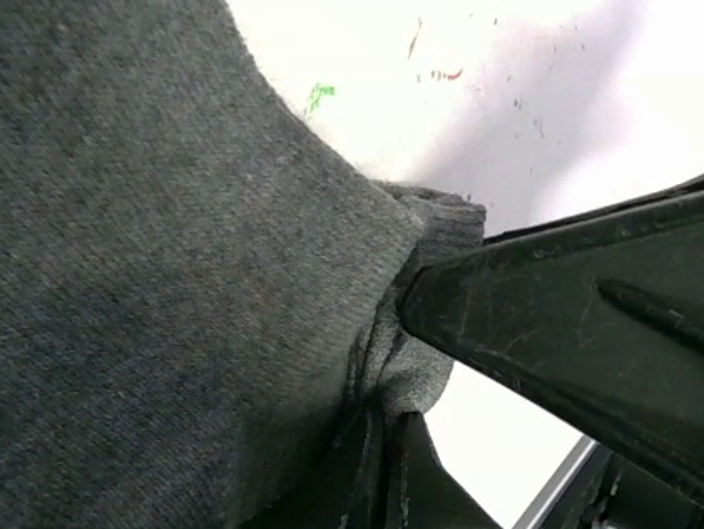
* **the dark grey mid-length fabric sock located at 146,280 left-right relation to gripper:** left
